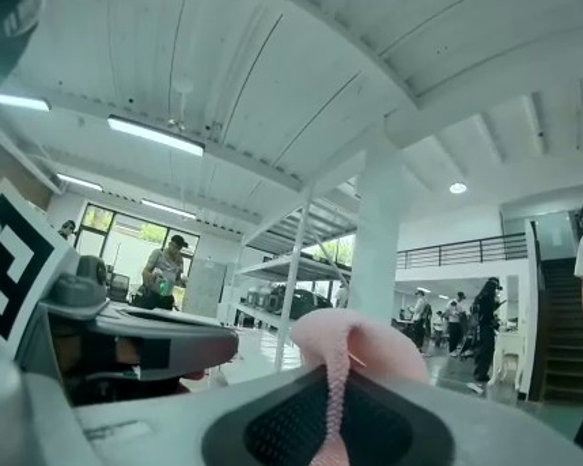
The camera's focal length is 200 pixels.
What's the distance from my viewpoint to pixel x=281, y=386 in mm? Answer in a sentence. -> In this image, the depth of pixel x=281, y=386 is roughly 71mm.
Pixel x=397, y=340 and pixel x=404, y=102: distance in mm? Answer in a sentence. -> Pixel x=404, y=102 lies at a distance from pixel x=397, y=340 of about 1821mm.
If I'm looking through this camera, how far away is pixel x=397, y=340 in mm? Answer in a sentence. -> The distance from the camera to pixel x=397, y=340 is 88mm.
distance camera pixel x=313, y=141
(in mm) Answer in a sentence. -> By my estimate, pixel x=313, y=141 is 2308mm from the camera.
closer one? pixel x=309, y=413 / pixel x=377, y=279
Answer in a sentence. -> Of the two, pixel x=309, y=413 and pixel x=377, y=279, the one nearest the camera is pixel x=309, y=413.
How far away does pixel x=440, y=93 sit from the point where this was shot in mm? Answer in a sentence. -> The distance from the camera to pixel x=440, y=93 comes out to 1146mm.
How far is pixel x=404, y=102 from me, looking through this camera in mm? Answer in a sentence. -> In this image, the depth of pixel x=404, y=102 is roughly 1319mm.
